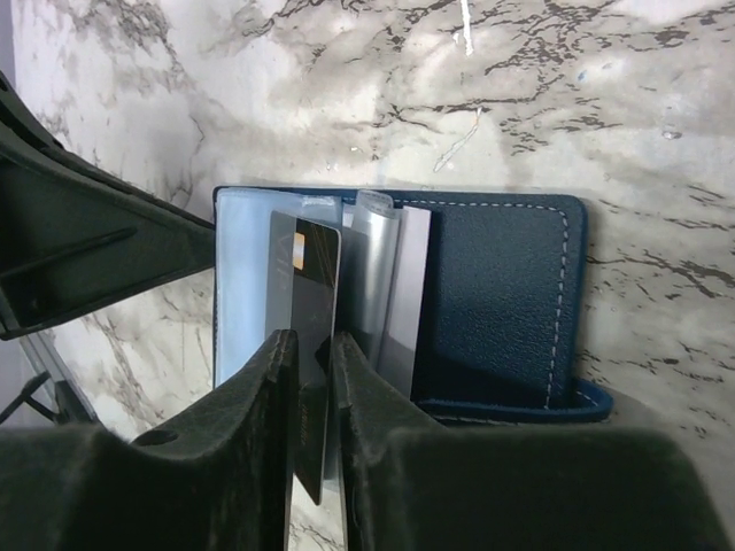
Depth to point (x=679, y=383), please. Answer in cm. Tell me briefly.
The z-distance from the camera to point (x=679, y=383) is 10.3 cm.
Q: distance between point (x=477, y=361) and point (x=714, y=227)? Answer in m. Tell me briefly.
The 3D distance between point (x=477, y=361) and point (x=714, y=227) comes to 0.057 m.
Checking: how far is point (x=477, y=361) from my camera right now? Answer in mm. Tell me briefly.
Point (x=477, y=361) lies at roughly 127 mm from the camera.
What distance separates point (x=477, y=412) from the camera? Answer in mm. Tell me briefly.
Measured from the camera, point (x=477, y=412) is 121 mm away.
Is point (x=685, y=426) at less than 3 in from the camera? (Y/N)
N.
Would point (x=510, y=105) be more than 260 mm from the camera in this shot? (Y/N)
N.
